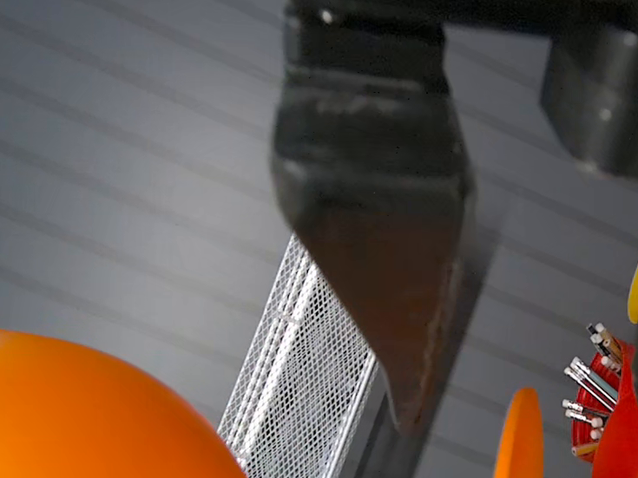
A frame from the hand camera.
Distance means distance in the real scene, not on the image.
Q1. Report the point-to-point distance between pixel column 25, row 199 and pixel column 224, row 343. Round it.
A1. The distance is about 25cm.

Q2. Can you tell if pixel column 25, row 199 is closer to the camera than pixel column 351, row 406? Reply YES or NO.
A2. NO.

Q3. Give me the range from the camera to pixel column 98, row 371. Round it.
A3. It's 13cm away.

